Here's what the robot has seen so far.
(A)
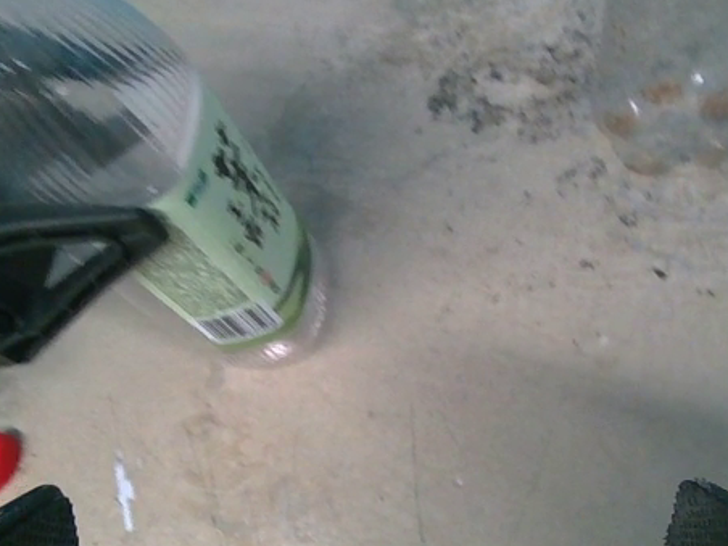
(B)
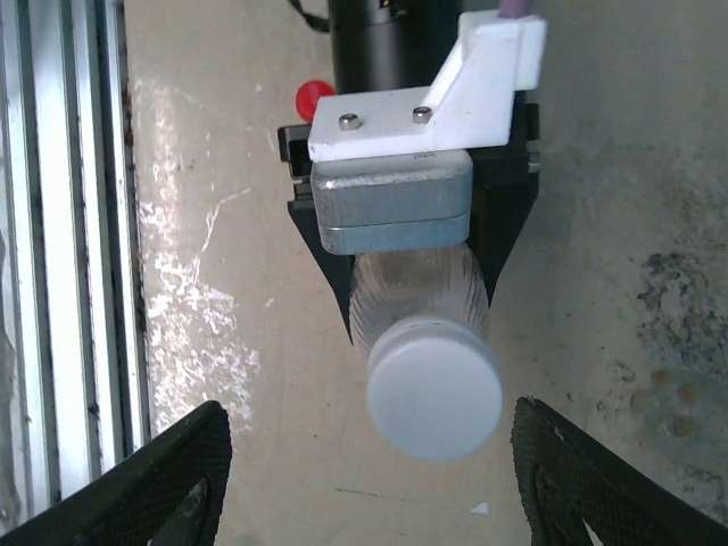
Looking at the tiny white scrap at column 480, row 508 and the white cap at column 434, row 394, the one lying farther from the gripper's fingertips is the tiny white scrap.
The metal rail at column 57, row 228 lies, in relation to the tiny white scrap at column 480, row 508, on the left side of it in the image.
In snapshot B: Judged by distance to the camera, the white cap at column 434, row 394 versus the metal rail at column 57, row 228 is closer.
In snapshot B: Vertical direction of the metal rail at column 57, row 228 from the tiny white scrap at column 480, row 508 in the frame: up
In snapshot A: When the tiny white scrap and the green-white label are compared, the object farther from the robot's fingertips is the tiny white scrap.
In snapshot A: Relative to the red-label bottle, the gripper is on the left.
